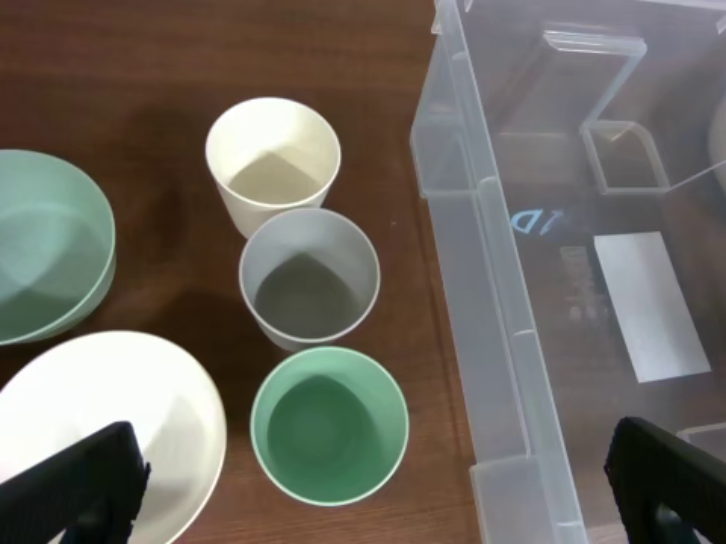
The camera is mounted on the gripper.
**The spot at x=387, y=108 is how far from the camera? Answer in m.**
0.426 meters.

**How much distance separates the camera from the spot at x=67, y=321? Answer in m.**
0.281 meters.

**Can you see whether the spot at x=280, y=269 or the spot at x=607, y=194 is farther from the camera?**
The spot at x=607, y=194.

